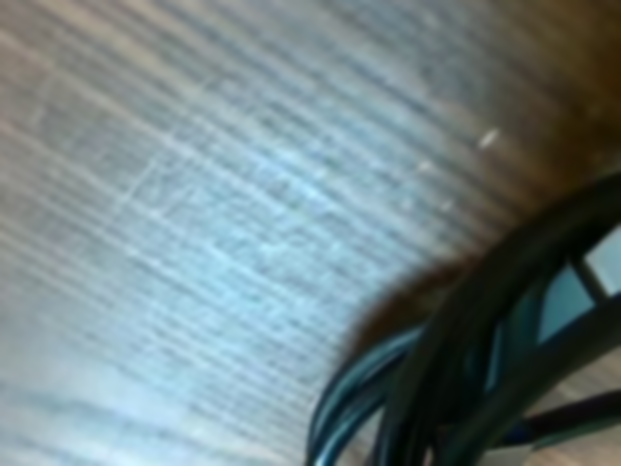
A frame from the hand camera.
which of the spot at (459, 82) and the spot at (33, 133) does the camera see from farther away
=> The spot at (33, 133)
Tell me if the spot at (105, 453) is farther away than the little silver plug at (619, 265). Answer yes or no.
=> Yes
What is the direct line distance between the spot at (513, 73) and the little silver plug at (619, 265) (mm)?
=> 29 mm
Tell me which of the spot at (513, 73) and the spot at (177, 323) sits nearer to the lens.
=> The spot at (513, 73)
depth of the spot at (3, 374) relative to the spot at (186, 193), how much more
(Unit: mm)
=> 34 mm
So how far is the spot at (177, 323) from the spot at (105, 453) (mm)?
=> 43 mm
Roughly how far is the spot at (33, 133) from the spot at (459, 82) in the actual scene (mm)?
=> 67 mm
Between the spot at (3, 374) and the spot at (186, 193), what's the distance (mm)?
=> 63 mm
